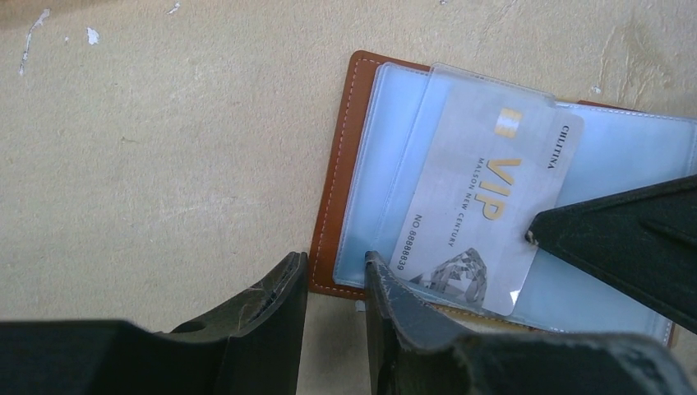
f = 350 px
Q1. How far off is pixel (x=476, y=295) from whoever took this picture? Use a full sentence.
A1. Pixel (x=476, y=295) is at a depth of 5.9 in.

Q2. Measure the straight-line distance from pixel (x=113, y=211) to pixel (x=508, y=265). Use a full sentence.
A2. The Euclidean distance from pixel (x=113, y=211) to pixel (x=508, y=265) measures 6.8 in.

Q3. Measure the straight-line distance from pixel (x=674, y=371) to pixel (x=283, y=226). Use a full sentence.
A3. The vector from pixel (x=674, y=371) to pixel (x=283, y=226) has a length of 5.4 in.

